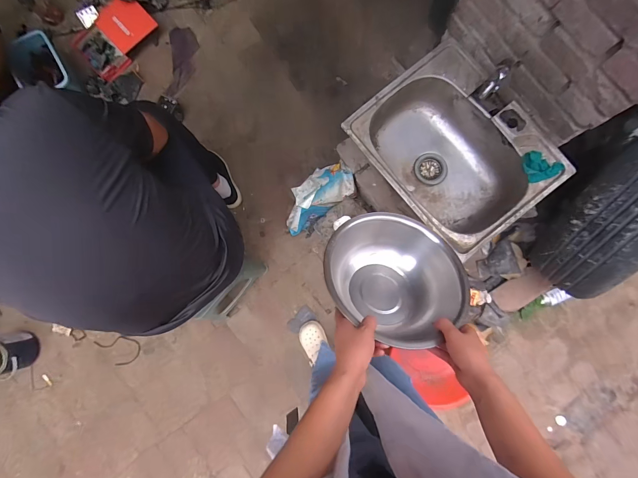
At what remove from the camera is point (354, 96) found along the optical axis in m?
1.354

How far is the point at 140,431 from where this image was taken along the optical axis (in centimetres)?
130.5

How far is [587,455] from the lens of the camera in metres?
1.230

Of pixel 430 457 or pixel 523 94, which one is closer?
pixel 430 457

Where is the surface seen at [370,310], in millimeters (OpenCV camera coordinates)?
(102, 144, 621)

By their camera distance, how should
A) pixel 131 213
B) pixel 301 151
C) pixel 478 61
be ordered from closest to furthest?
pixel 131 213 → pixel 478 61 → pixel 301 151

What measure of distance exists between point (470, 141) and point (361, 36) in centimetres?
71.1

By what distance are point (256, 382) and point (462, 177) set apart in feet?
3.725

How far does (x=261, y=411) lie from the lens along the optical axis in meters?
1.311

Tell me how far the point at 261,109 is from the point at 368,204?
2.118ft

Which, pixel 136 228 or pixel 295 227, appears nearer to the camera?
pixel 136 228

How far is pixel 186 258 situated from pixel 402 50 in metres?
1.194

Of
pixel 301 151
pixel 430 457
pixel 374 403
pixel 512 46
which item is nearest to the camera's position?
pixel 430 457

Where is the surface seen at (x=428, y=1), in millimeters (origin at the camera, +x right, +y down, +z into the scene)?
(412, -898, 1176)

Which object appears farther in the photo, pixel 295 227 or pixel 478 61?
pixel 295 227

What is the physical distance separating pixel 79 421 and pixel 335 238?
4.994ft

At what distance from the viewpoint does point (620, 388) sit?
125.3cm

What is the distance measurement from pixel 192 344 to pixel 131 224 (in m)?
0.901

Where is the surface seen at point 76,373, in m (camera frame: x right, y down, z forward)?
(-1.041, 0.576, 1.335)

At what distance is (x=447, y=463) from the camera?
1.092 feet

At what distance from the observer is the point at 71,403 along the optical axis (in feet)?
4.396

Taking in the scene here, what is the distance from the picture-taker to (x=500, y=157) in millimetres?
937

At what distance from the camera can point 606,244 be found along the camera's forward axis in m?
0.812
